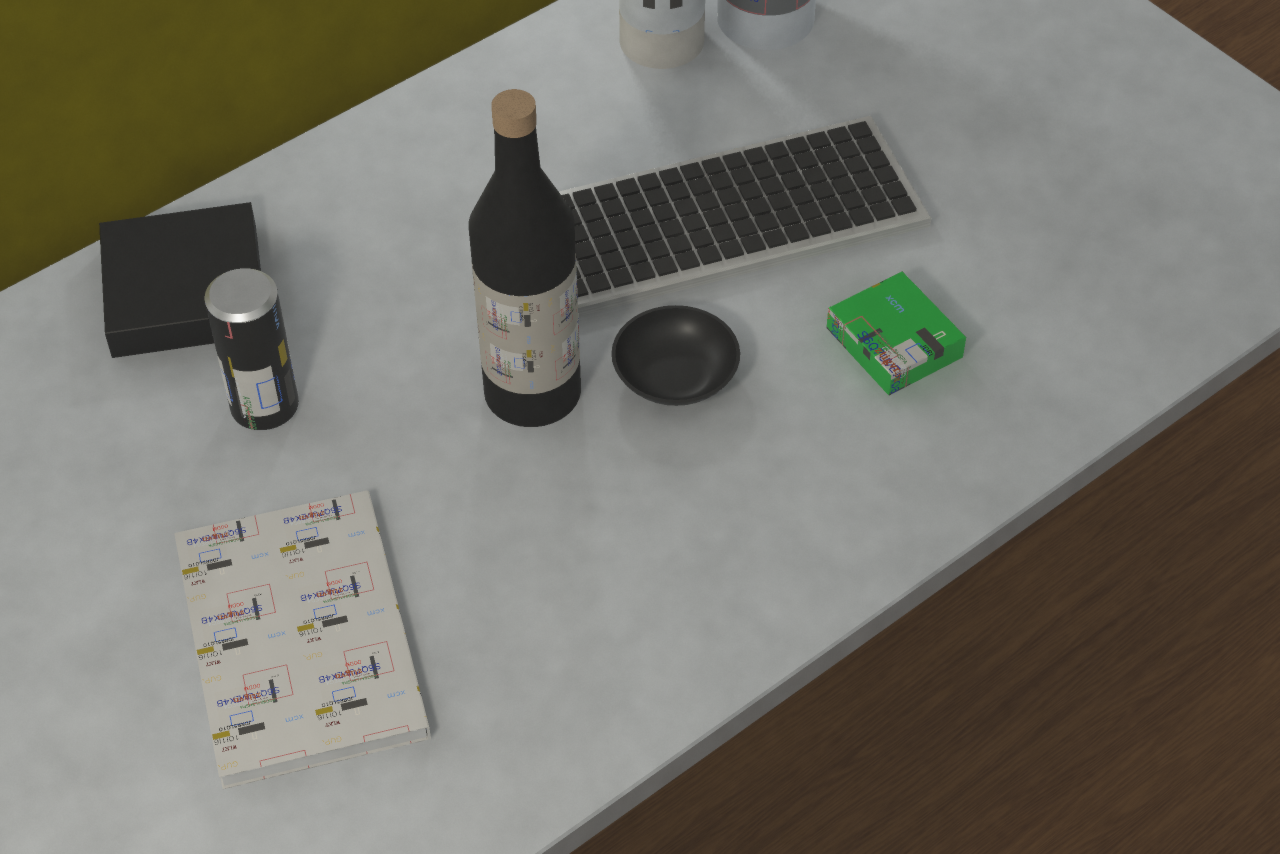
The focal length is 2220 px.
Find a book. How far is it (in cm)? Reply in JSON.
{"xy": [299, 639], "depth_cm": 157.2}
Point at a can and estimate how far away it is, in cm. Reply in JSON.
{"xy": [252, 348], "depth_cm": 163.3}
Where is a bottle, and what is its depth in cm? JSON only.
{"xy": [525, 277], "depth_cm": 158.1}
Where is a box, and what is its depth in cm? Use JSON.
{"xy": [169, 274], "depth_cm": 177.4}
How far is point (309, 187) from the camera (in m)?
1.878
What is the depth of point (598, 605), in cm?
160.9
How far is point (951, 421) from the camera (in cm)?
171.5
